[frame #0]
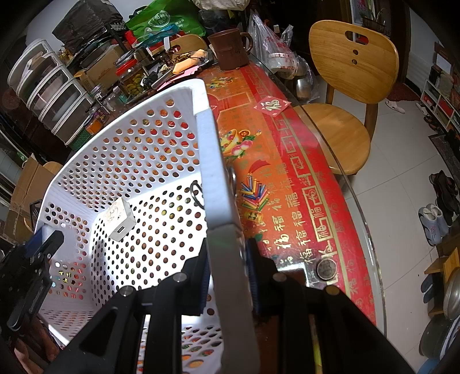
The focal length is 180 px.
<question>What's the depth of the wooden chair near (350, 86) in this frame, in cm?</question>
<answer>~52.0 centimeters</answer>
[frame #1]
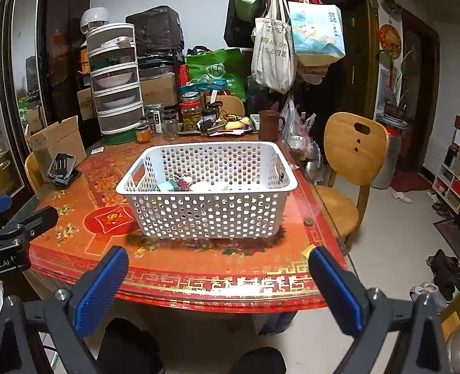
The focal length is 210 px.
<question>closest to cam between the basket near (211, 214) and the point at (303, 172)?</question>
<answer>The basket near (211, 214)</answer>
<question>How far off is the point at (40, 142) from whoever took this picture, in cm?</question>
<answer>~55.5 centimeters</answer>
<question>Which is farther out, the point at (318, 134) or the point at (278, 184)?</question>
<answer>The point at (318, 134)</answer>
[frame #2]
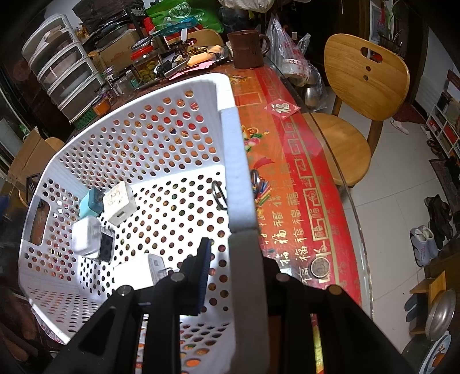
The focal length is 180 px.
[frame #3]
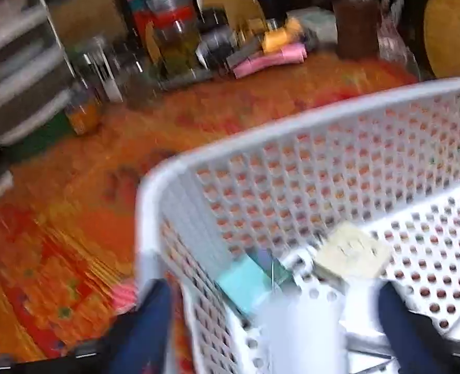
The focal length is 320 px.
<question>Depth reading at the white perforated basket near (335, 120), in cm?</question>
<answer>~21.5 centimeters</answer>
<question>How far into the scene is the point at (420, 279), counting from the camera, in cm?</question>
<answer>~21.5 centimeters</answer>
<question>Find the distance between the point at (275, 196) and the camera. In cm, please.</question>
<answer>~24.2 centimeters</answer>
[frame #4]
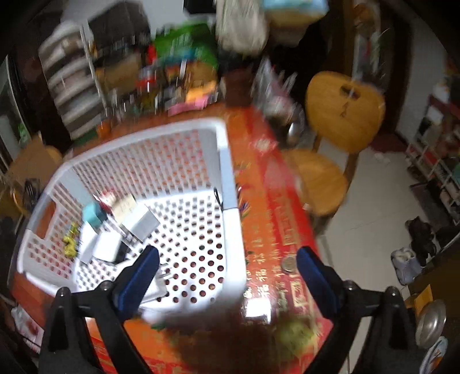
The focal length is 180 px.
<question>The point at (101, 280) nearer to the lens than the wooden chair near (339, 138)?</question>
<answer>Yes</answer>
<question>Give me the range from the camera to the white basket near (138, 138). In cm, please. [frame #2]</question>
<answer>~18.0 centimeters</answer>
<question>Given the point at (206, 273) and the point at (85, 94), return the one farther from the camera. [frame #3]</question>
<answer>The point at (85, 94)</answer>
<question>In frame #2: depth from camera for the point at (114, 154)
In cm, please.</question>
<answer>~19.5 centimeters</answer>
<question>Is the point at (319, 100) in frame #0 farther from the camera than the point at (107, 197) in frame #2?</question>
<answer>Yes</answer>
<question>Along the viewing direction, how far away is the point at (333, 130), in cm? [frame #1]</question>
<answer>~110.5 centimeters</answer>
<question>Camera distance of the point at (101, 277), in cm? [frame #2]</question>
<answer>~18.8 centimeters</answer>
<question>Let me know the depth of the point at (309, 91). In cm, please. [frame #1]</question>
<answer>~120.5 centimeters</answer>
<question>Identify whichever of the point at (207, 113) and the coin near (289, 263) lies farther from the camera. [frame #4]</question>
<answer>The point at (207, 113)</answer>
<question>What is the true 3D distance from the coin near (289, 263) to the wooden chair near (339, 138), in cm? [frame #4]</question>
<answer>~80.1 centimeters</answer>
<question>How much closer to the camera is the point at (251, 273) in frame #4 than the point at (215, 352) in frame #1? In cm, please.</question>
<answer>56.7 centimeters</answer>
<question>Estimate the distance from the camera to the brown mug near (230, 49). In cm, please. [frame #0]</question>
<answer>~35.3 centimeters</answer>
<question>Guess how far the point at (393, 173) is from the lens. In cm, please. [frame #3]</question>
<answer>~24.7 centimeters</answer>
